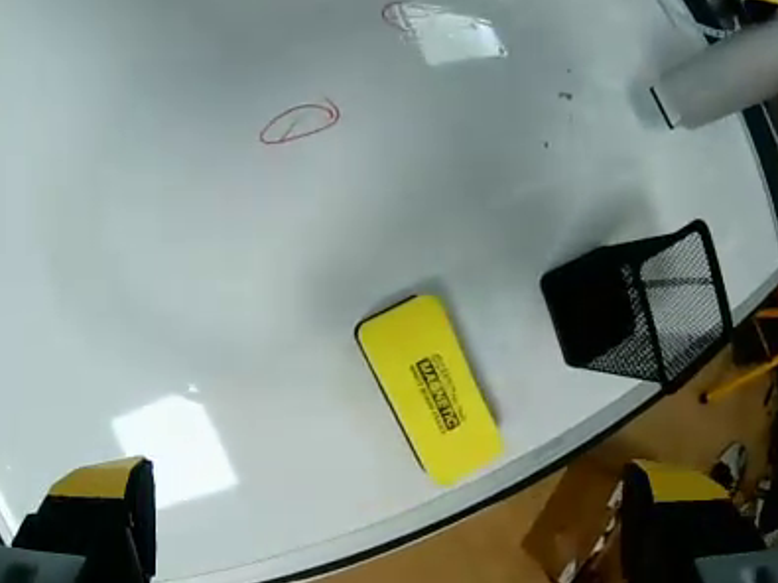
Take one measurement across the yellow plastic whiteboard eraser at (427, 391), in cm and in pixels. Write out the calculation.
Physical span ≈ 4.9 cm
Edges: (391, 410), (469, 371)
Span in pixels = √((469 − 391)² + (410 − 371)²) = 87 px
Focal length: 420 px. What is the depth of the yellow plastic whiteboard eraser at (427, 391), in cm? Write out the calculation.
Depth = focal length × physical span ÷ span in pixels = 420 × 4.9 ÷ 87 = 23.7 cm
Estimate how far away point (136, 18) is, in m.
0.224
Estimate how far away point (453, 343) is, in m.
0.231
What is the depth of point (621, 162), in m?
0.296
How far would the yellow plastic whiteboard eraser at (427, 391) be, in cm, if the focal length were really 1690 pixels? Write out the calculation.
Depth = focal length × physical span ÷ span in pixels = 1690 × 4.9 ÷ 87 = 95.2 cm
